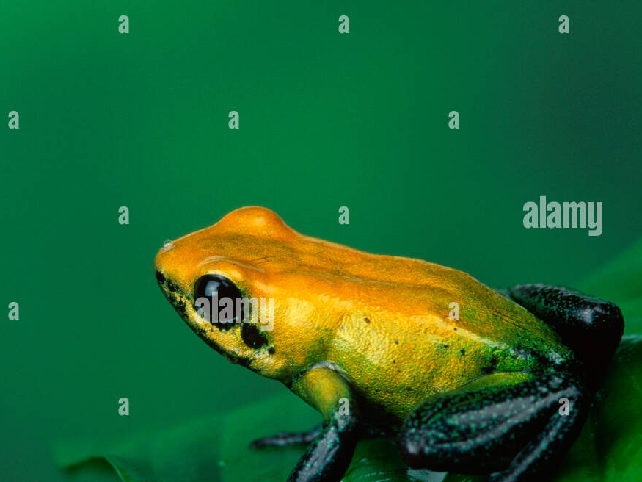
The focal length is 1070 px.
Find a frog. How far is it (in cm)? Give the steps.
Pixel: (391, 363)
Edges: (162, 290), (582, 424)
Size in pixels = sqrt((582 - 162)^2 + (424 - 290)^2) = 441 px
Real size ≈ 3.5 cm
Depth = focal length * real size / size in pixels = 1070 * 3.5 / 441 = 8.5 cm
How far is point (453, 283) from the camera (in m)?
0.086
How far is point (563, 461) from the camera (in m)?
0.075
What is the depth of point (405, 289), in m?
0.086
